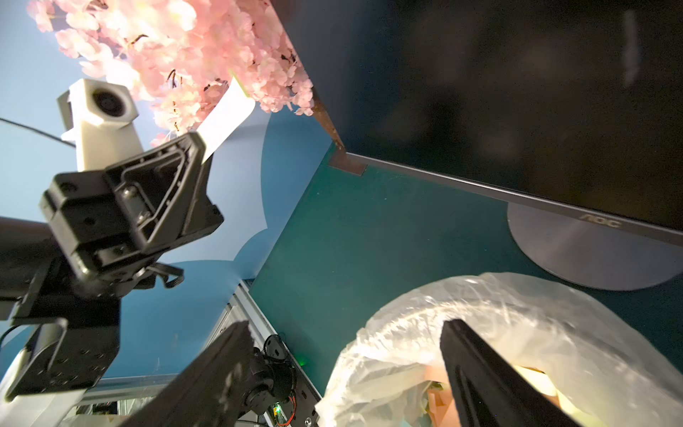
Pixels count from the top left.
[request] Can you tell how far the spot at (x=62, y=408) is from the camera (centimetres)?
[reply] Approximately 24 cm
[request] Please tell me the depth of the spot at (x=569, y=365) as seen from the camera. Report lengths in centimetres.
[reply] Approximately 15 cm
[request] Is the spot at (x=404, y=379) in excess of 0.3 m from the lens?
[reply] No
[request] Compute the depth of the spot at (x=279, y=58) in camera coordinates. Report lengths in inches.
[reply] Approximately 16 in
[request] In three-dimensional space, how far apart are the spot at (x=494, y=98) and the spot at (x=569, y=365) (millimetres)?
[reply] Approximately 176 mm
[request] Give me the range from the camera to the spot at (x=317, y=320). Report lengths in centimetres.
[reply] Approximately 54 cm
